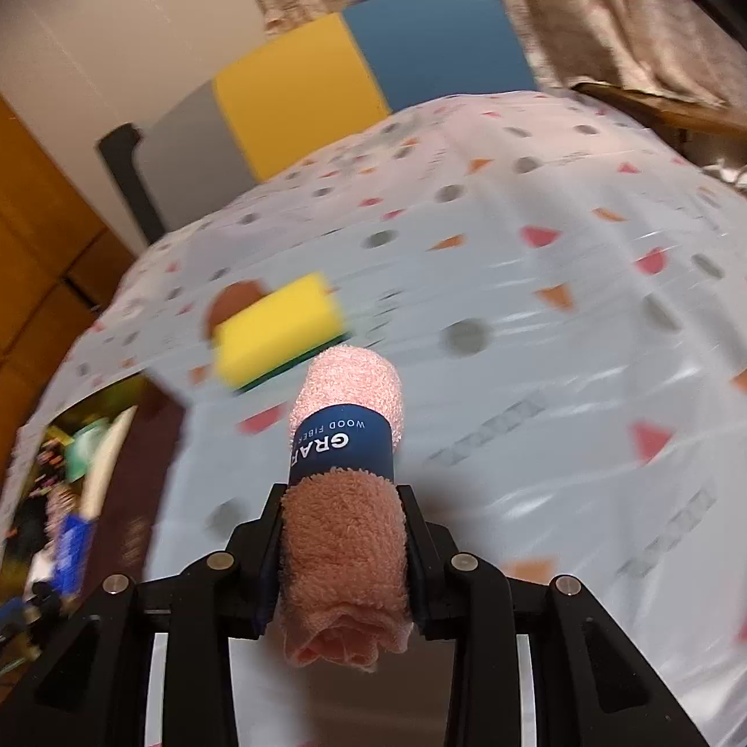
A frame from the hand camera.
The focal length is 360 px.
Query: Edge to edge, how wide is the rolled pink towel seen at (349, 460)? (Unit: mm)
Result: about 32 millimeters
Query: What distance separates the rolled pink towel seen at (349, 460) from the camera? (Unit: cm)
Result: about 10 centimeters
